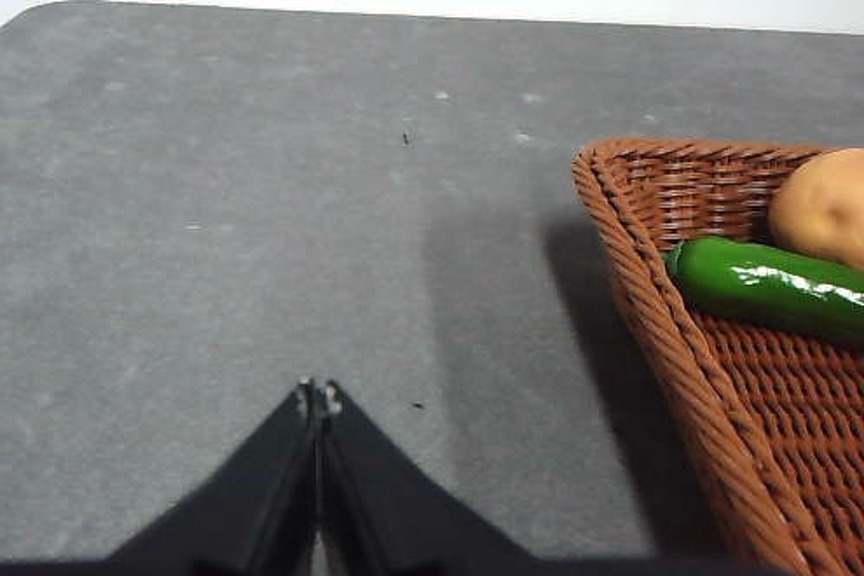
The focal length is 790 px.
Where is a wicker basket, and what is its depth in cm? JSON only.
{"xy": [765, 402], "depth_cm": 29.6}
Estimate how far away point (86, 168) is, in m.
0.461
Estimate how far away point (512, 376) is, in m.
0.320
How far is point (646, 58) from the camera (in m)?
0.651
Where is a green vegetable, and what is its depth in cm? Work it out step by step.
Position in the image: (753, 281)
Edges: (759, 323), (777, 250)
Size in the image = √((777 - 759)² + (323 - 250)²) = 75 px
True size ≈ 3.1 cm
Depth = focal length × true size / size in the image = 790 × 3.1 / 75 = 32.7 cm
